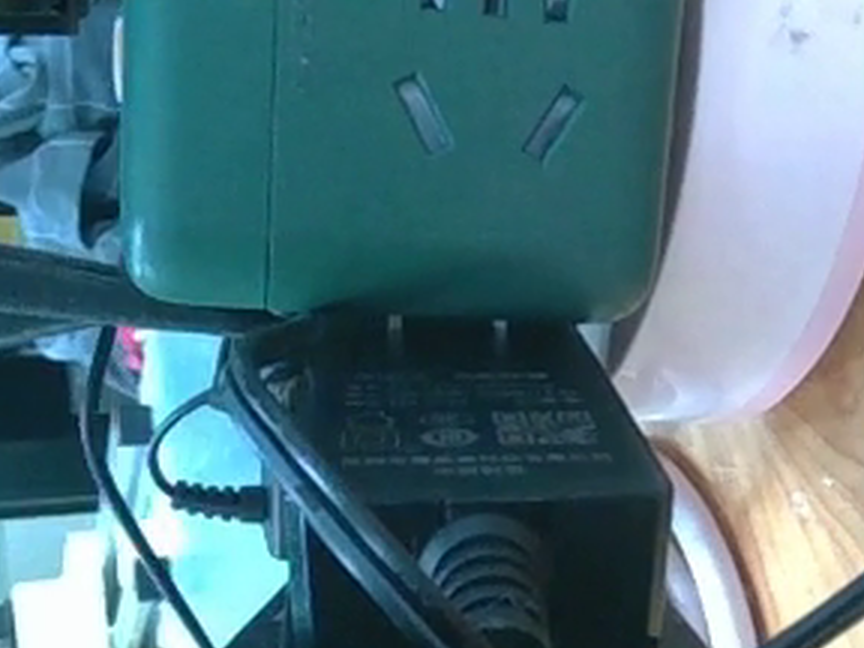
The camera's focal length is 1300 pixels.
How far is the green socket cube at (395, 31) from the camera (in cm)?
13.1
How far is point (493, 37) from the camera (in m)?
0.13
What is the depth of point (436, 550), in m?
0.10
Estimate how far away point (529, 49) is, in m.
0.13
